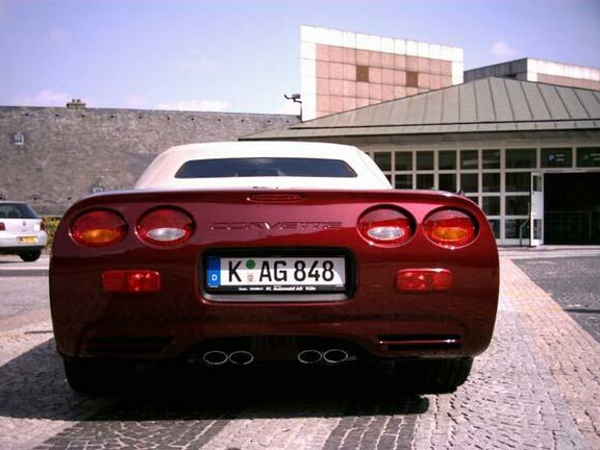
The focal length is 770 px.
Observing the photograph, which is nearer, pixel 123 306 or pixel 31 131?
pixel 123 306

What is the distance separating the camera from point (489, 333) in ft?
11.4

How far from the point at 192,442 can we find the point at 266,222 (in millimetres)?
957

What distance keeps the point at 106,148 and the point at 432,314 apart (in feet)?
123

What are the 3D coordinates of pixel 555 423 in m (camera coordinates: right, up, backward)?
(1.14, -0.89, -3.46)

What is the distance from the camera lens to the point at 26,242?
17482 millimetres

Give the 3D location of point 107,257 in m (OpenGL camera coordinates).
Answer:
(-0.82, -0.14, -3.31)

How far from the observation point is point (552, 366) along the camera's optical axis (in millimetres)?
4848

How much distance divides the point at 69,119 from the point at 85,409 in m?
38.6

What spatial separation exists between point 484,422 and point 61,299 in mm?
1957

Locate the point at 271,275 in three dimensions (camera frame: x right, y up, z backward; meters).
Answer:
(-0.12, -0.22, -3.34)

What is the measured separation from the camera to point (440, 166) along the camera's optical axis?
79.9 ft

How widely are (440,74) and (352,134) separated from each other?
63.7ft

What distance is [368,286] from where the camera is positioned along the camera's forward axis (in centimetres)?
330

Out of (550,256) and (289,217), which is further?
(550,256)

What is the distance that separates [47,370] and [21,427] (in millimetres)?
1397

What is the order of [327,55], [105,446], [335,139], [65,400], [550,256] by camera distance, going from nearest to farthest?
[105,446]
[65,400]
[550,256]
[335,139]
[327,55]

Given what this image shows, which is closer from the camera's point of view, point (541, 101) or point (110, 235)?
point (110, 235)

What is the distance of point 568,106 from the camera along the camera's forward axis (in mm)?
23591

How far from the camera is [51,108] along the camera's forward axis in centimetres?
4052

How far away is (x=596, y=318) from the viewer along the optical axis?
6.98 metres

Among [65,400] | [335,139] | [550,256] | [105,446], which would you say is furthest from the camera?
[335,139]

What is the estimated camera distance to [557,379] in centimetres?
445
